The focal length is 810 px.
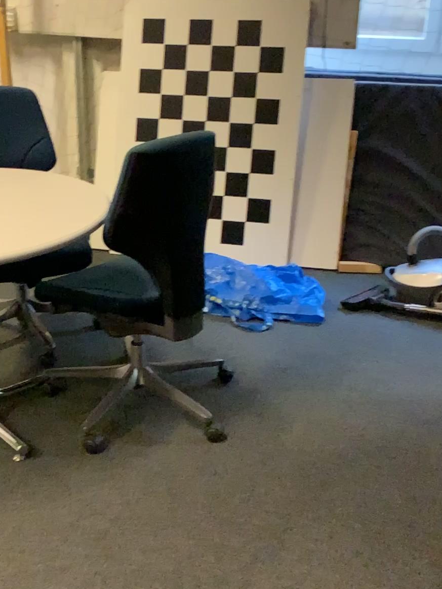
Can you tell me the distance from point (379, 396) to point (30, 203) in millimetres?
1386

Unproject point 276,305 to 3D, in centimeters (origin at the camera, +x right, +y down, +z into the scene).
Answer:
(24, 5, 346)

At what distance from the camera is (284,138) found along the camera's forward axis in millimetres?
3937

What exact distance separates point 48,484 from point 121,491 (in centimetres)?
22

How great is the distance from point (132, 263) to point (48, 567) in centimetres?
102

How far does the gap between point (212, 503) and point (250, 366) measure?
84 cm

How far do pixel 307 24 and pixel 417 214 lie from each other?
105 cm

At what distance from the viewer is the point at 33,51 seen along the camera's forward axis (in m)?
4.34

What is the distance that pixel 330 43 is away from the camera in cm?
383

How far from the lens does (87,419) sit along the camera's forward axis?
2.67m

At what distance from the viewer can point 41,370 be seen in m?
2.91

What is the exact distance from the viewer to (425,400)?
288 centimetres

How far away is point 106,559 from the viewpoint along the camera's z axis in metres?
2.08

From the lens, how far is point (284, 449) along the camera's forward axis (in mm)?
2571

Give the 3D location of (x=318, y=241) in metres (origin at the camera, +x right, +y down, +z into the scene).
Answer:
(0.48, -0.26, 4.02)

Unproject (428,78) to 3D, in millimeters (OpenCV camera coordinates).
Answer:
(1007, -1052, 3962)

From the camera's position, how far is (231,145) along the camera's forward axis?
3.94 meters
